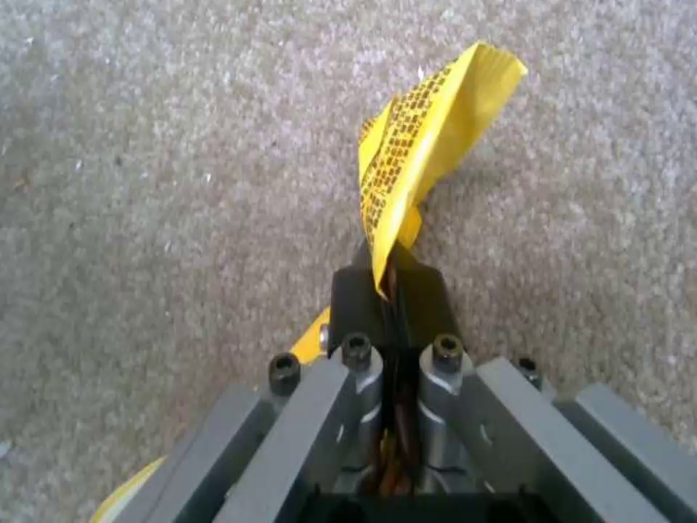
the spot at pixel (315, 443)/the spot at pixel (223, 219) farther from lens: the spot at pixel (223, 219)
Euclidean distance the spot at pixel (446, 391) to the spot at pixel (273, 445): 4.4cm
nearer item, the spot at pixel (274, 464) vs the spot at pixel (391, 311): the spot at pixel (274, 464)
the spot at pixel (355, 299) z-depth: 11.3cm
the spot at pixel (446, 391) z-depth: 8.7cm
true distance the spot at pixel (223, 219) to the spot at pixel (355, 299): 7.9cm
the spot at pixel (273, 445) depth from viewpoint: 6.6cm
